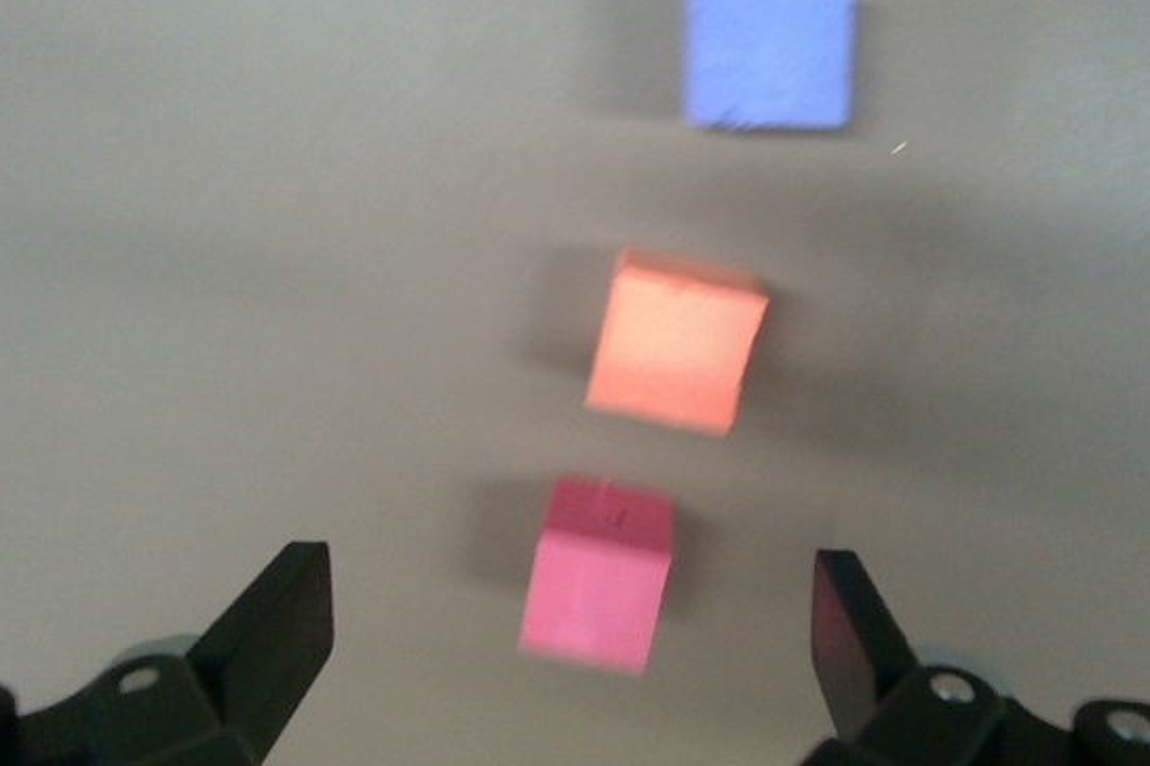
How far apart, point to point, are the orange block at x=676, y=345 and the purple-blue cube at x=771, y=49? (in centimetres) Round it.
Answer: around 13 centimetres
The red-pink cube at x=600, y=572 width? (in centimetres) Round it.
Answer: around 6 centimetres
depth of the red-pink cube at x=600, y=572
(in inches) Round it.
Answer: around 15 inches
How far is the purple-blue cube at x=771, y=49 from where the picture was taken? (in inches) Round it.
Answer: around 12 inches
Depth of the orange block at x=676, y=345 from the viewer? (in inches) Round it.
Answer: around 14 inches
